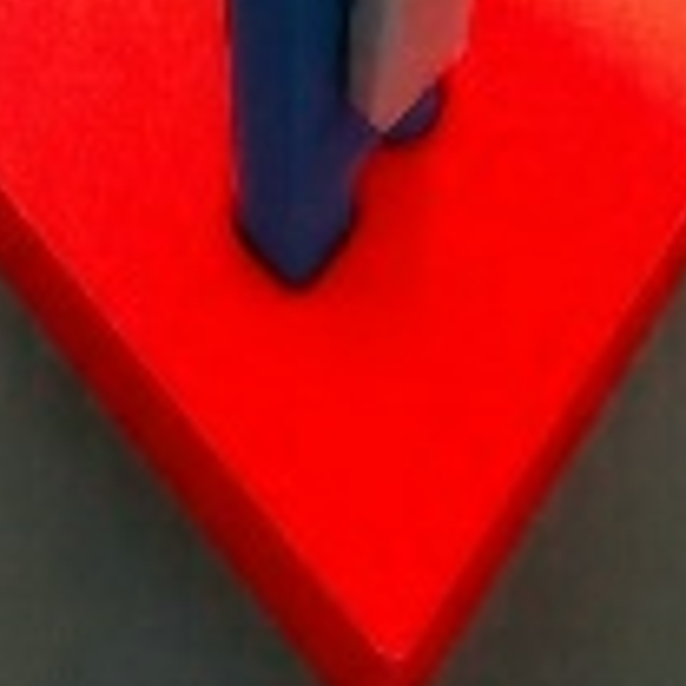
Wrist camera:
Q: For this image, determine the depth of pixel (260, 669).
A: 194 millimetres
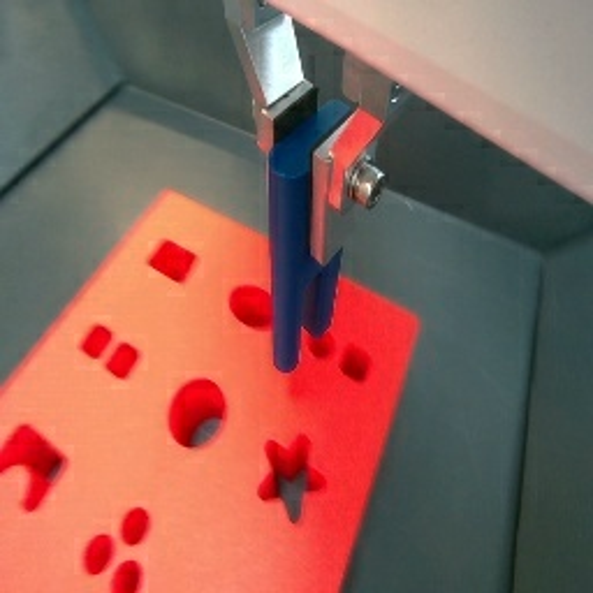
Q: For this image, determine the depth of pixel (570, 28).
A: 56 millimetres
